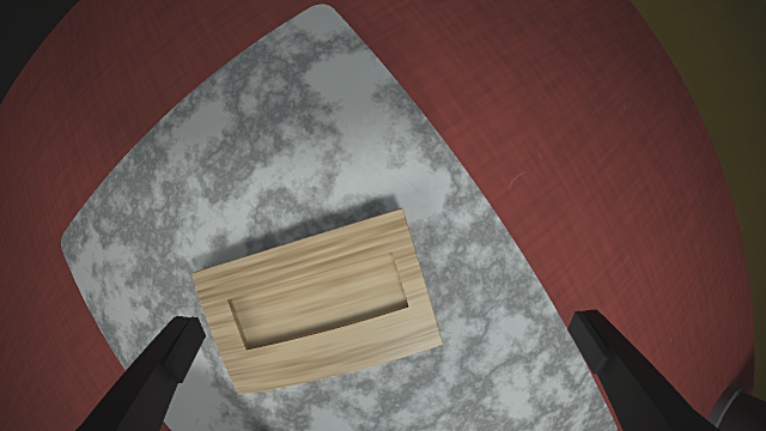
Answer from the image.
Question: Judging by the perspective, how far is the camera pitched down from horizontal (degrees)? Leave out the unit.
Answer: 87

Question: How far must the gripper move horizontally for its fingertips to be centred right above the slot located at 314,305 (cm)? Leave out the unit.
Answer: 3.9

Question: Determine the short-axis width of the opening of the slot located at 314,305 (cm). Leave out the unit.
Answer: 3.2

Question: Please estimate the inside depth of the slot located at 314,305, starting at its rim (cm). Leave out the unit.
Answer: 0.6

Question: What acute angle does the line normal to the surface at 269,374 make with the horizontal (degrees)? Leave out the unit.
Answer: 90

